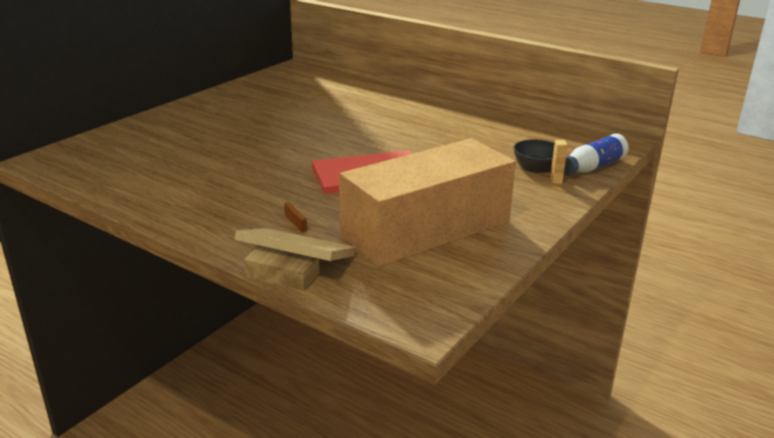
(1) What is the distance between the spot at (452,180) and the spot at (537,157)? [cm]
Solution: 35.1 centimeters
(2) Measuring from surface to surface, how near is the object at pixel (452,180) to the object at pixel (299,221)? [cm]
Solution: 4.9 centimeters
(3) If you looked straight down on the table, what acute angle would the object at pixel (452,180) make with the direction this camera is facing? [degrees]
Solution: 56 deg
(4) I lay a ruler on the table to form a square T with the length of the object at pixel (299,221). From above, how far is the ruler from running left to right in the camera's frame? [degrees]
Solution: 31 deg
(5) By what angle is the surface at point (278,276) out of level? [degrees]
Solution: 90 deg
